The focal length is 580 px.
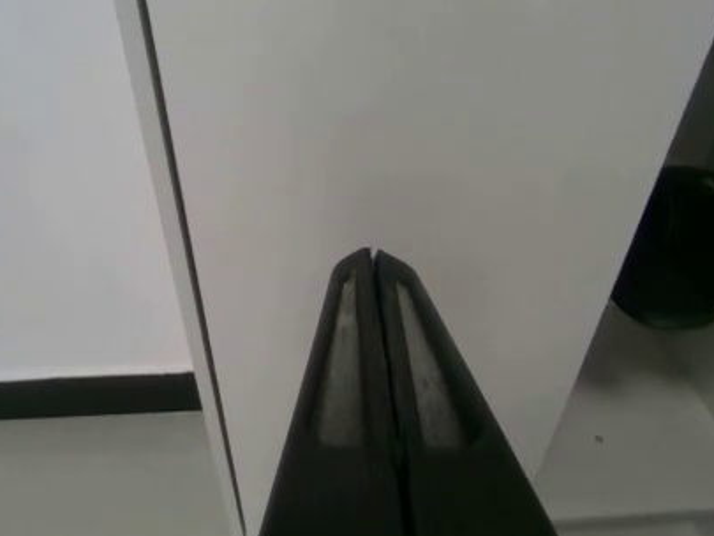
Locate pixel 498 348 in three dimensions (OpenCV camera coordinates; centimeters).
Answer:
(7.3, 4.2, 30.6)

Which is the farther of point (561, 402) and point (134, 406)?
point (134, 406)

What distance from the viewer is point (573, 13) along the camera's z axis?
0.206 m

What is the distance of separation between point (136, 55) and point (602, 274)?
22.6 centimetres

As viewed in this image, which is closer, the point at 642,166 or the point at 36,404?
the point at 642,166

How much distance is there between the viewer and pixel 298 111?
209 mm

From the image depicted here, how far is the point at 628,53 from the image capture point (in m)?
0.219

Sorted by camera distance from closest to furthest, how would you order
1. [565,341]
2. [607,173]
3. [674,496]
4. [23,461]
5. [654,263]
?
1. [607,173]
2. [565,341]
3. [654,263]
4. [674,496]
5. [23,461]

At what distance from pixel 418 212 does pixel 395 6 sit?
0.081 m

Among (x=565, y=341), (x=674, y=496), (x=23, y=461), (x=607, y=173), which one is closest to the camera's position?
(x=607, y=173)

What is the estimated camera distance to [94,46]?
416 millimetres

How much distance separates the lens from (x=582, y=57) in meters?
0.216

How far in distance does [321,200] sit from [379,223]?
27 millimetres

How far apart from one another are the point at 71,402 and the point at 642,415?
57.8 cm

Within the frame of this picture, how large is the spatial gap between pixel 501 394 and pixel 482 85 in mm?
182

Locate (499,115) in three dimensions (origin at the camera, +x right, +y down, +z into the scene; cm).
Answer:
(5.3, -5.7, 22.4)

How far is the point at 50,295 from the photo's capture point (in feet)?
1.777

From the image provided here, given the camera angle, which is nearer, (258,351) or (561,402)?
(258,351)

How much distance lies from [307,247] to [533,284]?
0.113 metres

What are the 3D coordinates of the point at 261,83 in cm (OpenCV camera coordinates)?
(-3.3, -6.3, 20.0)

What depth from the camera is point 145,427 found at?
0.621 metres

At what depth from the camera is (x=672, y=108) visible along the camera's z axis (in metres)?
0.236

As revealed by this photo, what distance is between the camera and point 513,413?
13.42 inches
